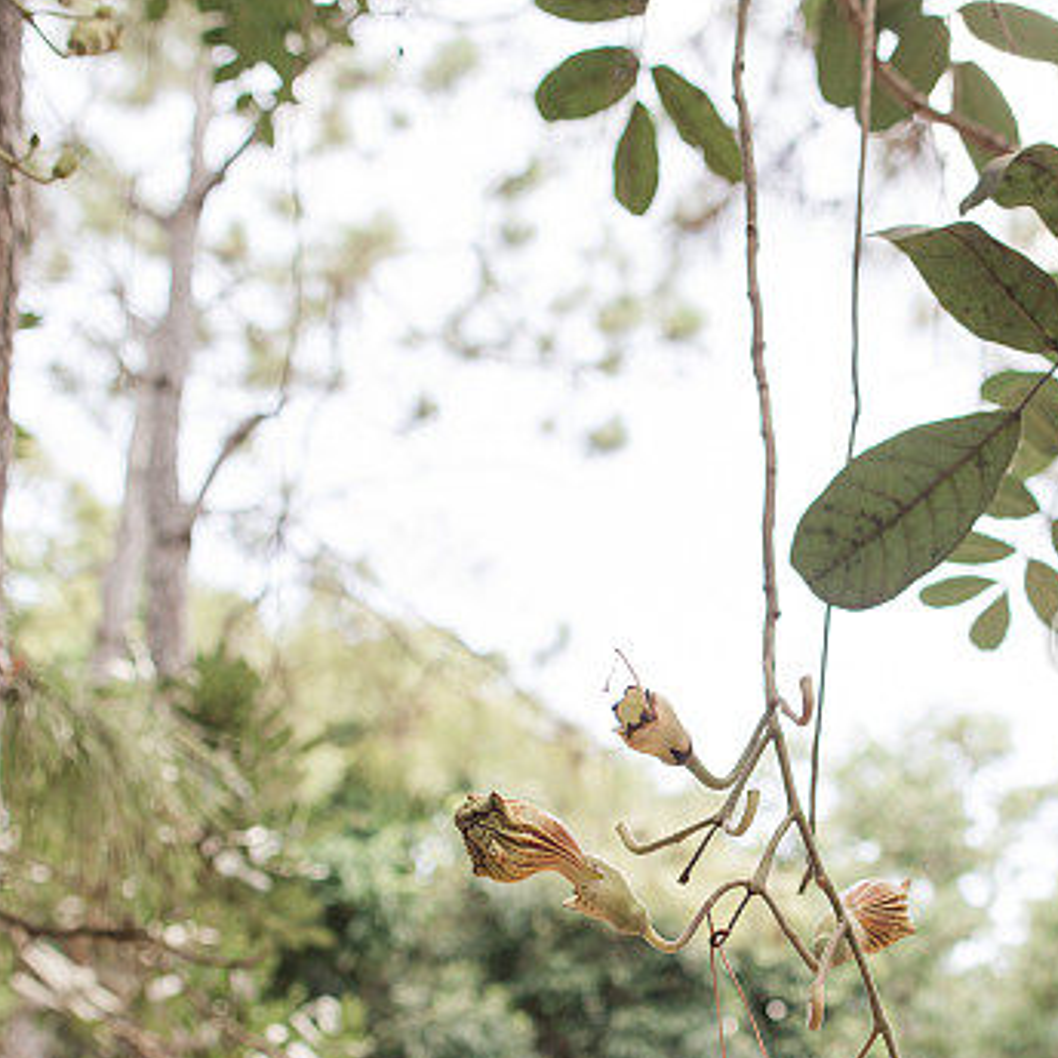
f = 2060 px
**Question:** What is the true length of the green leaflet at (899, 509), not its size in pixels?
**Answer:** 12.8cm

**Question:** Tell me the width of the green leaflet at (899, 509) in the real world.
**Answer:** 6.4cm

**Question:** Give me the depth of the green leaflet at (899, 509).
**Answer:** 101.0cm

